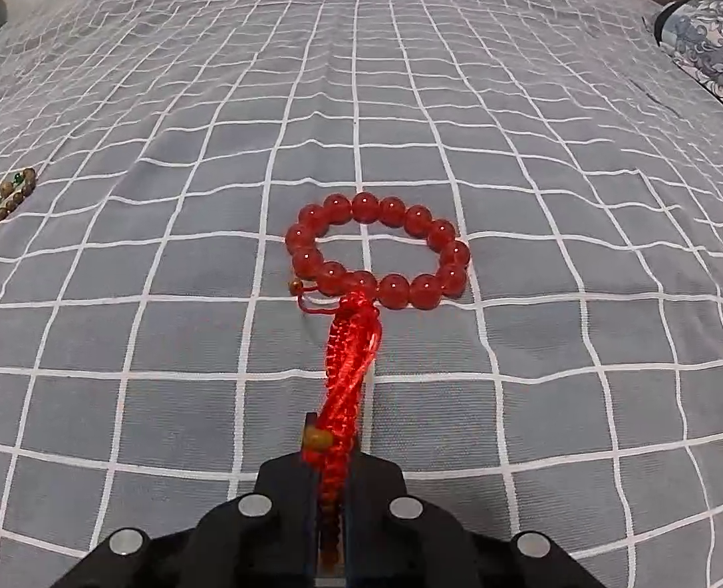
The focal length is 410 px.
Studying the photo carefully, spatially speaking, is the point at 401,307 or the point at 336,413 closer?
the point at 336,413

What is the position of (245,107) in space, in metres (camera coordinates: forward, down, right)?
(0.271, -0.138, -0.083)

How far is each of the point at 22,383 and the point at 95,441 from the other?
0.177 ft

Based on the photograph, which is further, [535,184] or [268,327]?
[535,184]

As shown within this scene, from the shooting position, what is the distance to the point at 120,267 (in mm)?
175

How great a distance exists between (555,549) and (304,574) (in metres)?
0.049

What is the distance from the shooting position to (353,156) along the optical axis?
0.228 meters

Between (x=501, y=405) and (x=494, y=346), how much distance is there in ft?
0.086

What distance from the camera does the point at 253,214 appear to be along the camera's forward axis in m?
0.197

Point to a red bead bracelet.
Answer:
(380, 249)

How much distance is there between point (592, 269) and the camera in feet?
0.589

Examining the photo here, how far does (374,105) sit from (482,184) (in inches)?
4.46

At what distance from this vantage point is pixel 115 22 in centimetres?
53.4

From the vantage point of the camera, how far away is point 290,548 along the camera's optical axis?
66 millimetres

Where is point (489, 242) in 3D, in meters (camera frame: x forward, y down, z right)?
(0.190, -0.025, 0.062)

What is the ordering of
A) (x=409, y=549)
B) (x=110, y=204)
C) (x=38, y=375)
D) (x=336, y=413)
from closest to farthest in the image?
(x=409, y=549), (x=336, y=413), (x=38, y=375), (x=110, y=204)

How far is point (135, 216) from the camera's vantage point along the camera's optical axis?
0.648ft

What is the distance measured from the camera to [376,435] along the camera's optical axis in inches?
5.37
